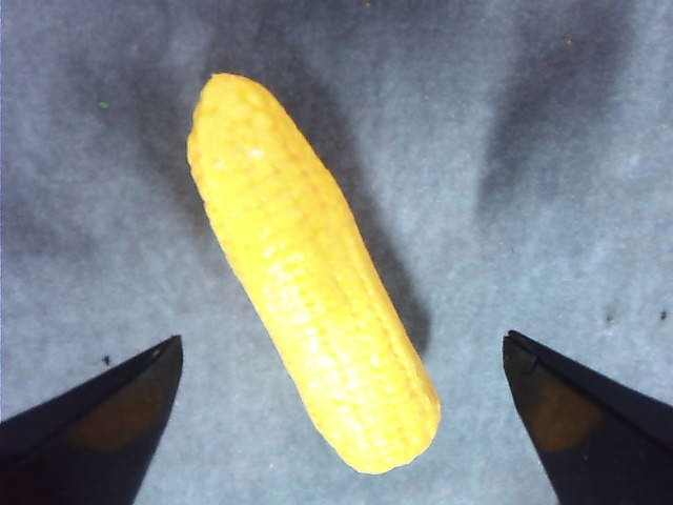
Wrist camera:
The horizontal and vertical correction to target the cob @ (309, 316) is 0.4 inches left and 0.3 inches up.
The forward offset of the cob from the gripper's fingertips along the tool axis is 0.2 inches.
